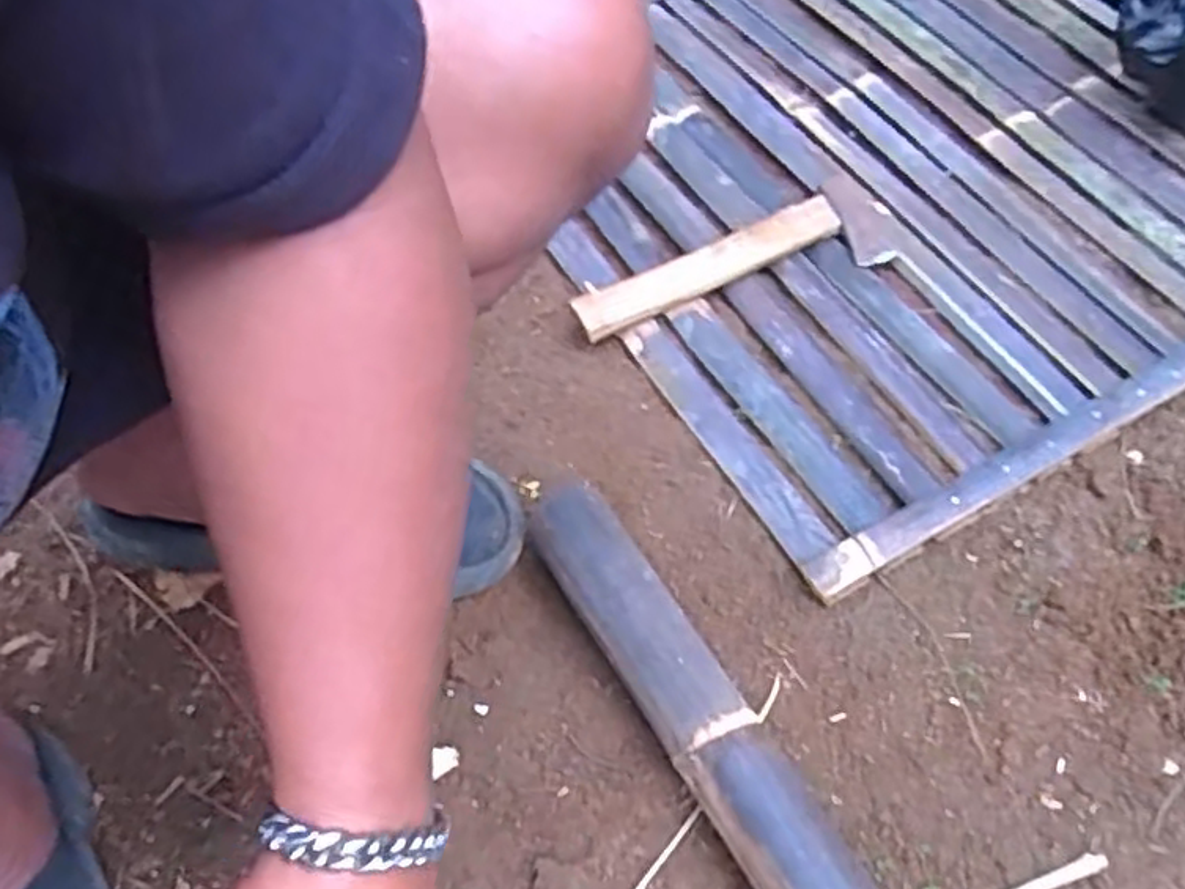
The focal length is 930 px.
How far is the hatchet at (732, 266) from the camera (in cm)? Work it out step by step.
Opposite edges: (570, 306), (890, 216)
Physical size ~ 27.5 cm
Size in pixels = sqrt((890 - 570)**2 + (306 - 216)**2) = 332 px
Depth = focal length * physical size / size in pixels = 930 * 27.5 / 332 = 77.0 cm
